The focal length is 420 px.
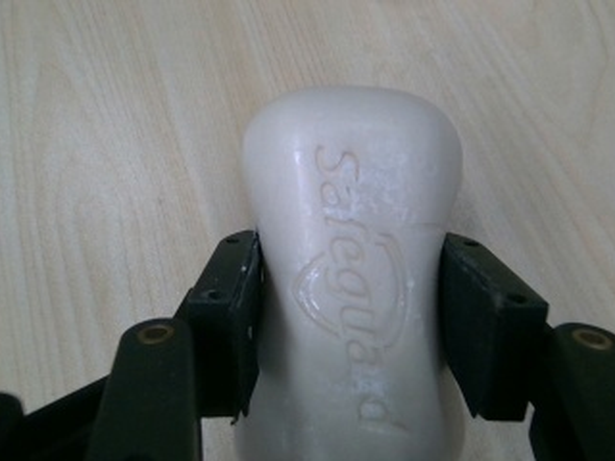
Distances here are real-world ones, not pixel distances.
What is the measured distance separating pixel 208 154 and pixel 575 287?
12.6 centimetres

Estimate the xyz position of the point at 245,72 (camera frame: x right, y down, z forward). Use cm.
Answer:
(-2.2, -5.6, 14.6)

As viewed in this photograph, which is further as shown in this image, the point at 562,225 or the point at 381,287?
the point at 562,225

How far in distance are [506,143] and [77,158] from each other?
145 mm

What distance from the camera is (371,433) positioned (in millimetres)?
67

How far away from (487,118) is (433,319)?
0.094 meters

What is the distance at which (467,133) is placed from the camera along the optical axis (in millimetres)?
141

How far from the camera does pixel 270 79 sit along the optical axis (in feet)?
0.478

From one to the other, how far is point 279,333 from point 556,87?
13.4 cm

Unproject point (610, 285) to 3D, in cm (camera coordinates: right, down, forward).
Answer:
(9.5, 1.7, 13.1)

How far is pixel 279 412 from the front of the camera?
2.82 inches

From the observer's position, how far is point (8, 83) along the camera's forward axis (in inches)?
5.76

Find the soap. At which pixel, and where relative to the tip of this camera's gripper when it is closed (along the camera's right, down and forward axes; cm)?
(354,279), offset (0.0, 0.2, -4.3)

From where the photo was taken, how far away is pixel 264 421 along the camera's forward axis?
0.075 m

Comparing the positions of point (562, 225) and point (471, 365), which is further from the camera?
point (562, 225)

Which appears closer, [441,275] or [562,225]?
[441,275]

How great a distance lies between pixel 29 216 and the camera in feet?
0.447

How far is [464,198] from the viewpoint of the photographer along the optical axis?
13.7cm
